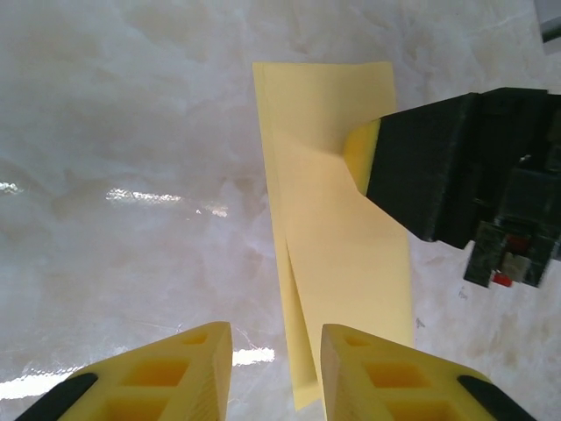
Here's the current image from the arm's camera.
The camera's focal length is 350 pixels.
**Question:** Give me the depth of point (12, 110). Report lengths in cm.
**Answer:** Estimated at 12.0 centimeters.

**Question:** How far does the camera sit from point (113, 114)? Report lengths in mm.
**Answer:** About 136 millimeters from the camera.

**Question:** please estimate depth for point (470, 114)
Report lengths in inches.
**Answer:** It's 4.6 inches away.

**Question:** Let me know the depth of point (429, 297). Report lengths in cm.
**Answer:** That's 25.1 centimeters.

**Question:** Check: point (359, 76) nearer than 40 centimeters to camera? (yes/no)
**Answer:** Yes.

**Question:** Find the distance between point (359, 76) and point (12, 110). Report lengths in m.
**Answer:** It's about 0.166 meters.

